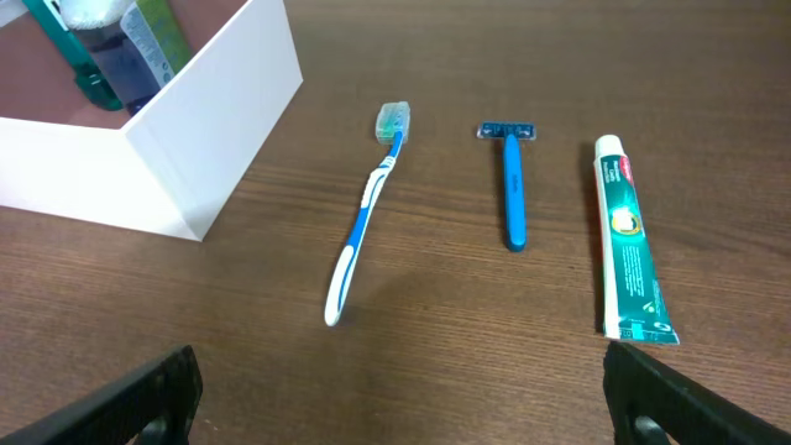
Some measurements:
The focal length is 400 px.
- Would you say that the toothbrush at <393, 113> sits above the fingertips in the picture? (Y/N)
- Y
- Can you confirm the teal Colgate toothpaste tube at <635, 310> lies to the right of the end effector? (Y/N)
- Y
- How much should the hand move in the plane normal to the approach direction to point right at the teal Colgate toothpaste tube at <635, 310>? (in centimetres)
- right by 12.7 centimetres, down by 5.8 centimetres
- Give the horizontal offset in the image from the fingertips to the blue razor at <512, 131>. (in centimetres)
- right by 9.1 centimetres
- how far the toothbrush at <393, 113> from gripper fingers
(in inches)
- 10.2 inches
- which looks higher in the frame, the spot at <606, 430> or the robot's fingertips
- the robot's fingertips
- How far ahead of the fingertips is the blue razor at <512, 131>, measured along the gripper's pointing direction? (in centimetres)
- 23.7 centimetres
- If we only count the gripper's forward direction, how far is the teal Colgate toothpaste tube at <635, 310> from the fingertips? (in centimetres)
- 9.9 centimetres
